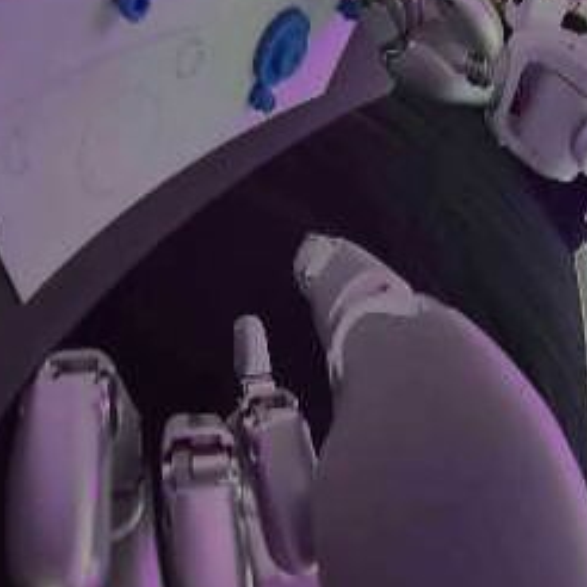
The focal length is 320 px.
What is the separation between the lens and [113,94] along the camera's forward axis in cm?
16.8

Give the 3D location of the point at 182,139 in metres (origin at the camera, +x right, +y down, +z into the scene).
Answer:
(-0.092, -0.104, 0.257)

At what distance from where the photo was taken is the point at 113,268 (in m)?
0.289

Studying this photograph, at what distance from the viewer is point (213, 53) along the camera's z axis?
0.720 ft

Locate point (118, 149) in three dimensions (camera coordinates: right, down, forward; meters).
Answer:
(-0.117, -0.081, 0.198)

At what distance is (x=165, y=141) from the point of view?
0.783 feet

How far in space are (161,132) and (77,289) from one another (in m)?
0.128

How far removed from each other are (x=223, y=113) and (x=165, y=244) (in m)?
0.127

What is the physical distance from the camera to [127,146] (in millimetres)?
205

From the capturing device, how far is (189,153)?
10.97 inches

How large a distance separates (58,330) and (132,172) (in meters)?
0.128

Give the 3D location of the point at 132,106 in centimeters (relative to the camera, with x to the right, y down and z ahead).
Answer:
(-10.3, -9.8, 18.7)

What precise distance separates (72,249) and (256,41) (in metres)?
0.190

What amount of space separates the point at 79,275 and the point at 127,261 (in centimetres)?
6.2

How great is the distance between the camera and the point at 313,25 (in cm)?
29.6

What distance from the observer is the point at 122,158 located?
20.8 cm

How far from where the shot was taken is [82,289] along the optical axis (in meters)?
0.259
